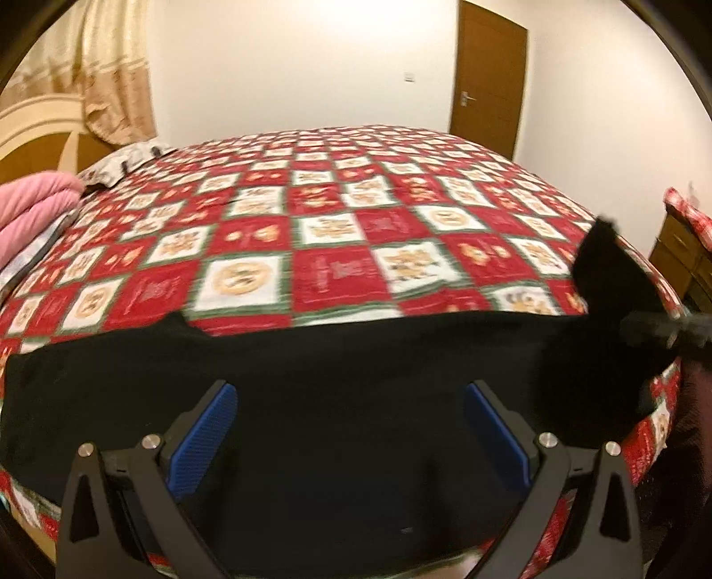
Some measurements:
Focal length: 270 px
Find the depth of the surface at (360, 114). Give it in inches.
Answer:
70.1 inches
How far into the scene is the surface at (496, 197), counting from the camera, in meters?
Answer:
0.438 meters
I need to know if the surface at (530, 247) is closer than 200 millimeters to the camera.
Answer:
No
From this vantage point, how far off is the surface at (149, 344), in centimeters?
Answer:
15.9 centimeters
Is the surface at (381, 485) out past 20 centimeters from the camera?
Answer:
No
